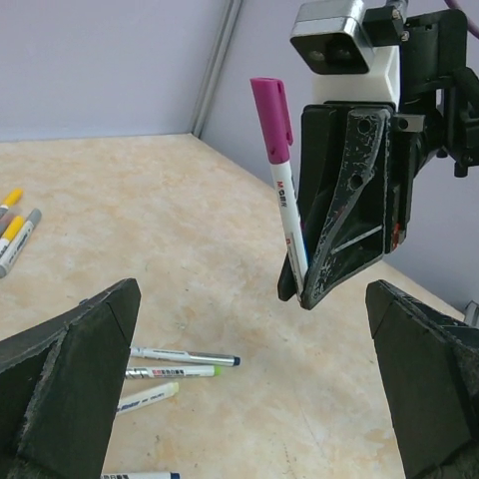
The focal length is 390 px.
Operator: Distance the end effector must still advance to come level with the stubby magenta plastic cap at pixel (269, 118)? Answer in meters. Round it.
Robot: 0.08 m
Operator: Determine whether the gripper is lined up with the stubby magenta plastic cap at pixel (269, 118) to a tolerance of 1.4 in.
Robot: yep
